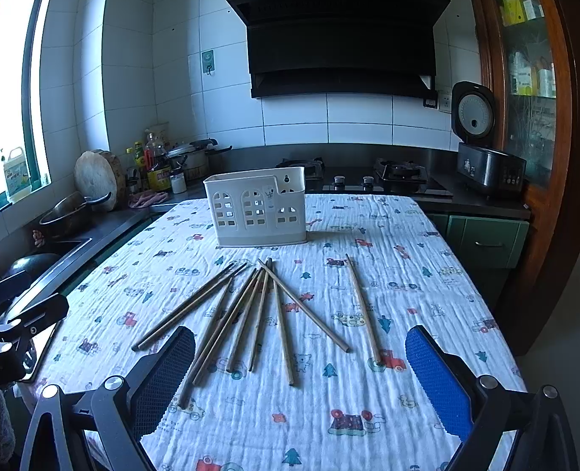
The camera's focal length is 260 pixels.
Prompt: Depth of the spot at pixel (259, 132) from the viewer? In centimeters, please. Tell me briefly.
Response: Close to 130.7cm.

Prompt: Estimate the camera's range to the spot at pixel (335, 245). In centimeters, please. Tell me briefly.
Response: About 51.2cm.

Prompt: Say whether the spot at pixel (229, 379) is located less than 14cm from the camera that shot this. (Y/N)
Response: N.

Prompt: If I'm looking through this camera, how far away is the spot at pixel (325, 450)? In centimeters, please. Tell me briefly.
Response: Around 17.1cm.

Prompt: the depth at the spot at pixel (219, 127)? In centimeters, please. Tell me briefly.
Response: About 132.0cm from the camera.

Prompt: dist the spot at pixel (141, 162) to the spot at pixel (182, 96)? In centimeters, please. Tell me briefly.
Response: Roughly 48.3cm in a straight line.

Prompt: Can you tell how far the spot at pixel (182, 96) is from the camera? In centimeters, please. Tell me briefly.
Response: Approximately 125.7cm.

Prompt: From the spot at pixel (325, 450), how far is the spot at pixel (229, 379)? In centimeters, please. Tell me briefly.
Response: About 13.1cm, straight-line.

